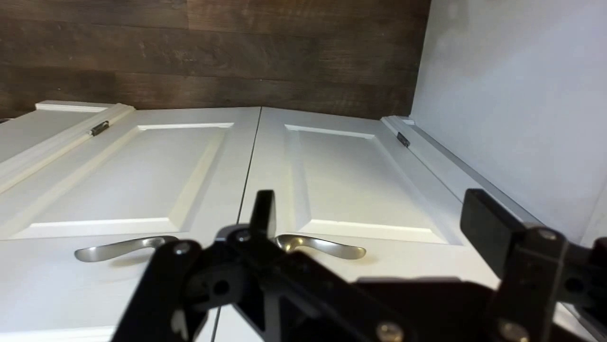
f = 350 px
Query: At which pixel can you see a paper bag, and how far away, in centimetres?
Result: not in this picture
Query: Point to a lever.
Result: (x=331, y=248)
